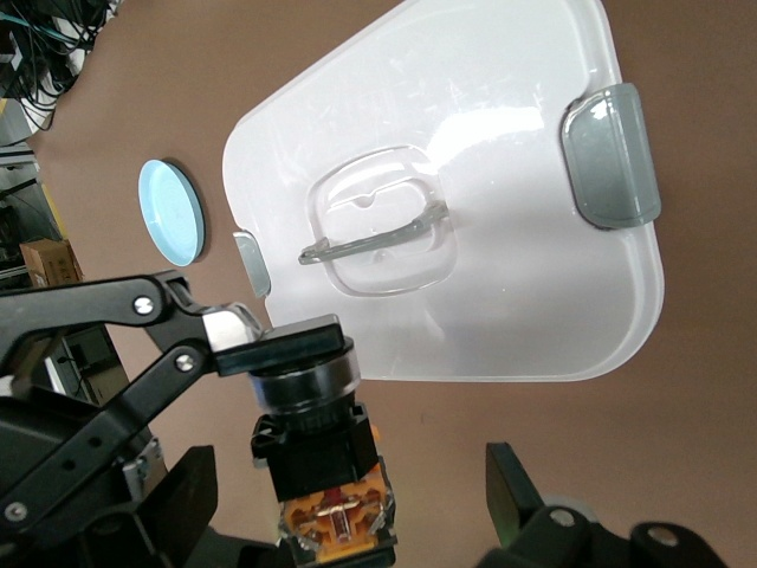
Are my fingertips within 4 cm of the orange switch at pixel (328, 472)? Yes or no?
Yes.
